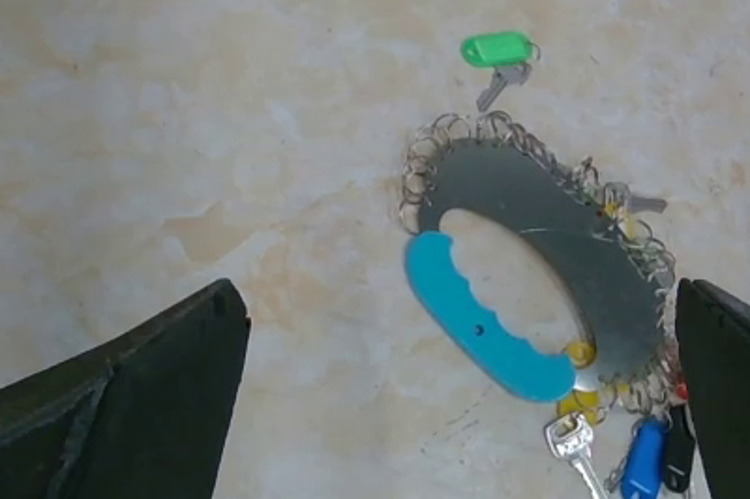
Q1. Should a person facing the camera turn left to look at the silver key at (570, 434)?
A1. yes

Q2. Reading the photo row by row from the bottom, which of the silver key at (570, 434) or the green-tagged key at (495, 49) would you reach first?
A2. the silver key

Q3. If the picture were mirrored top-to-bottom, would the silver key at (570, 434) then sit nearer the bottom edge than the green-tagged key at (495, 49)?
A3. no

